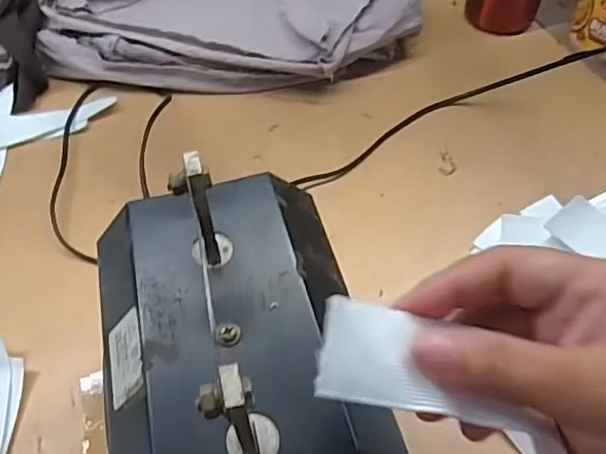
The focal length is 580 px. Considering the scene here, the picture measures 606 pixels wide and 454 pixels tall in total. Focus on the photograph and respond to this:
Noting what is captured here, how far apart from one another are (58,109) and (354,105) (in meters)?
0.31

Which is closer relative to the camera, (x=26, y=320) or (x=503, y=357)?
(x=503, y=357)

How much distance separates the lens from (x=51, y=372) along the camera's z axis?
1.368ft

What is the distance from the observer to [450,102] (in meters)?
0.58

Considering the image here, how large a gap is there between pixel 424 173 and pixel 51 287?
1.094ft

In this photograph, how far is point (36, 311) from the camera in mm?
441

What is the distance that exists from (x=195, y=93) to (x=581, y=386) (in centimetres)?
47.0

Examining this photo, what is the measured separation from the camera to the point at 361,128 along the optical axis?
0.57 metres

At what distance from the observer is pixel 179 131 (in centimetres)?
52.4

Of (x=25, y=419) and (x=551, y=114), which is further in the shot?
(x=551, y=114)

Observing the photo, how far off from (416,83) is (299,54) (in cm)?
12.5

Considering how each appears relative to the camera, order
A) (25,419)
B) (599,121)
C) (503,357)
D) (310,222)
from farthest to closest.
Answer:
(599,121) → (25,419) → (310,222) → (503,357)

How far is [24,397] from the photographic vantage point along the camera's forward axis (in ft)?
1.32

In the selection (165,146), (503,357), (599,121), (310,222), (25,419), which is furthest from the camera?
(599,121)

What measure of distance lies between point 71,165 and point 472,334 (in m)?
0.43

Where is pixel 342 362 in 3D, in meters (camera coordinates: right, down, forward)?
(0.012, 0.043, 0.191)

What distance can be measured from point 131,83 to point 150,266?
34.8 cm

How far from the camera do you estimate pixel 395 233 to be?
0.49 m

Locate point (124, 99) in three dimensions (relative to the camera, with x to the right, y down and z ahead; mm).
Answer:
(-186, -133, 575)

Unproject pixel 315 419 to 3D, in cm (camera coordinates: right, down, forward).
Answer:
(0.4, 7.9, 24.7)

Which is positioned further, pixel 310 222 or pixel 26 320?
pixel 26 320

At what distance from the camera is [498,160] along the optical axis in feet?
1.76

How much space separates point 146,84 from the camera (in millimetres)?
572
